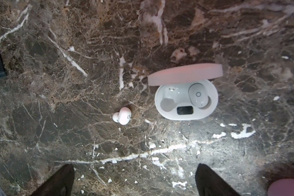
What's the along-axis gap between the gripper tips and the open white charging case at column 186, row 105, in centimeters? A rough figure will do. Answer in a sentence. The approach depth from the fingertips to the open white charging case at column 186, row 105 is about 5 centimeters.
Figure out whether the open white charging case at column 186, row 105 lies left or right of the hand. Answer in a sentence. The open white charging case at column 186, row 105 is positioned to the gripper's right.
